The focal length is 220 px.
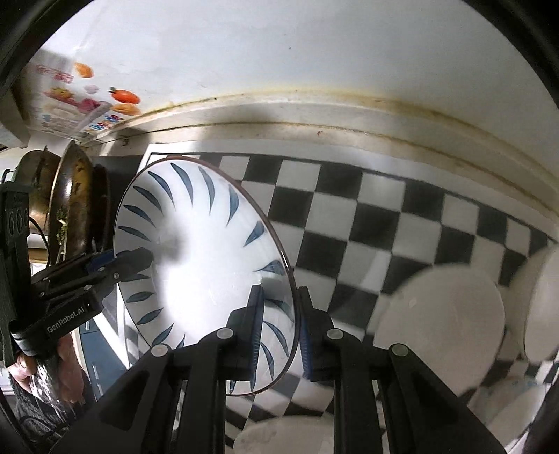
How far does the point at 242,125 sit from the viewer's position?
0.893 ft

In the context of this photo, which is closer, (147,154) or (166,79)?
(166,79)

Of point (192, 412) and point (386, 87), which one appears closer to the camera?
point (192, 412)

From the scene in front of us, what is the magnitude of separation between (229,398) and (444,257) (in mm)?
341

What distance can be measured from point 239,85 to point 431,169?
237 mm

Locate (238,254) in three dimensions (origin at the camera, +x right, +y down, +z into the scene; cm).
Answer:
(-2.6, 1.0, 13.7)

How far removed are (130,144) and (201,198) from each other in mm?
477

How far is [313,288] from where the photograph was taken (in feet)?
0.728

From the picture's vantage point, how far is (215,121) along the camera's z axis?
0.283 metres

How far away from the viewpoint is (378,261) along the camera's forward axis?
0.647 feet

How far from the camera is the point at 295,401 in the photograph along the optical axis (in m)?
0.211

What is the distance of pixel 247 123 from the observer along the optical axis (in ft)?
0.883

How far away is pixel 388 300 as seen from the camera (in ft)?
0.623

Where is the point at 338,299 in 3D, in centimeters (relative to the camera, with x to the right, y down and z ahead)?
(6.2, 6.3, 21.0)

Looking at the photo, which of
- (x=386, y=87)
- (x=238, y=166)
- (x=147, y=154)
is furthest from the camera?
(x=147, y=154)

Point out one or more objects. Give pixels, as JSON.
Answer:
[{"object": "dark wok", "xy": [73, 206]}]

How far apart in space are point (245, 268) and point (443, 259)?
0.191m

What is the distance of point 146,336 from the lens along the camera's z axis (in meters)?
0.168
